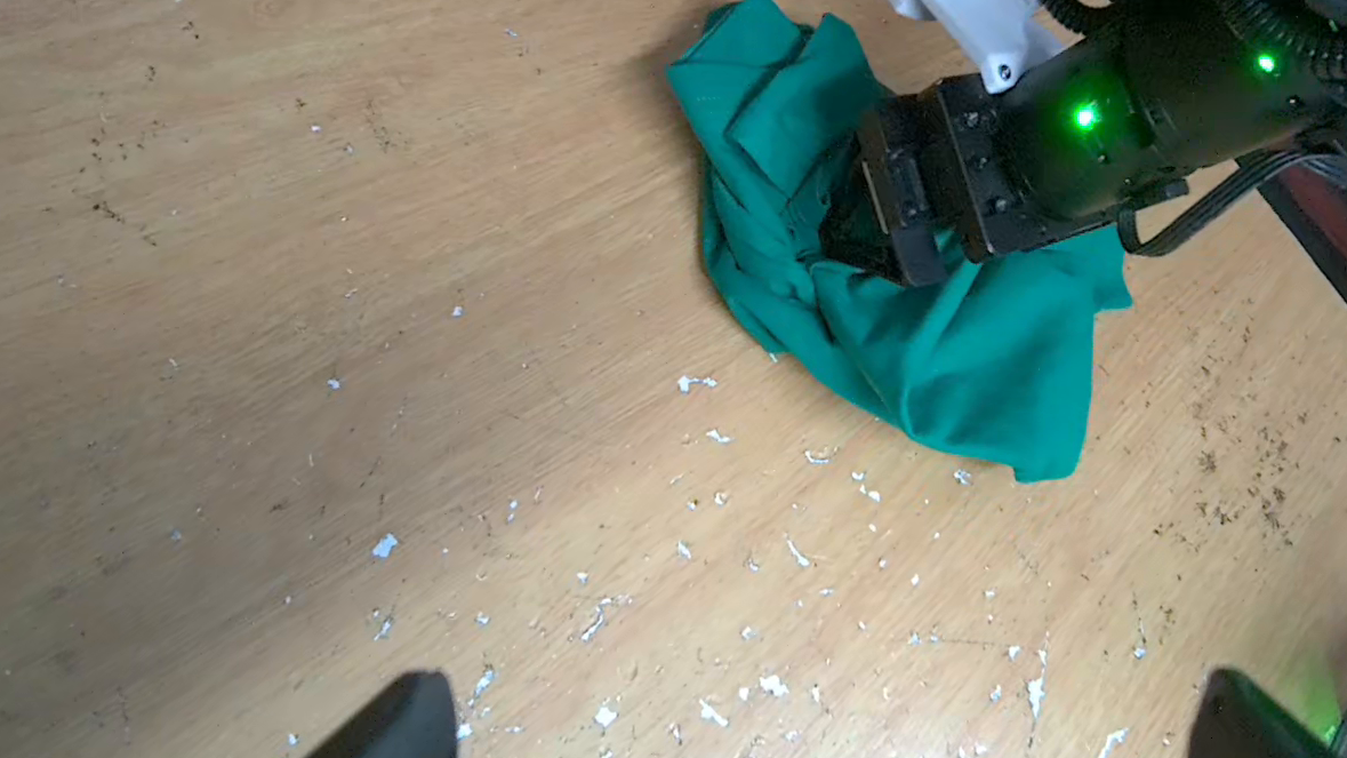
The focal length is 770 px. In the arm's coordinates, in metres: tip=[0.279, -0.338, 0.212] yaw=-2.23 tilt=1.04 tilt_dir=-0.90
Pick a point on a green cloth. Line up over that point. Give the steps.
Green cloth: at (964, 360)
Going straight down, the gripper lands at: (545, 735)
Error right in the image ≈ 0.152 m
Error up in the image ≈ 0.132 m
Image right, in the arm's axes = (cos(yaw), sin(yaw)) = (cos(-2.23), sin(-2.23)) = (-0.612, -0.790)
Image up, in the arm's axes = (-sin(yaw), cos(yaw)) = (0.790, -0.612)
Move = error right × image right + error up × image up = 0.152 × (-0.612, -0.790) + 0.132 × (0.790, -0.612) = (0.011, -0.201) m
New position = tip + move = (0.279, -0.338) + (0.011, -0.201) = (0.290, -0.539) m
Distance to move = √(0.011² + (-0.201)²) = 0.201 m
Lined up already (within 0.02 m)? 0.201 ≥ 0.02, so no
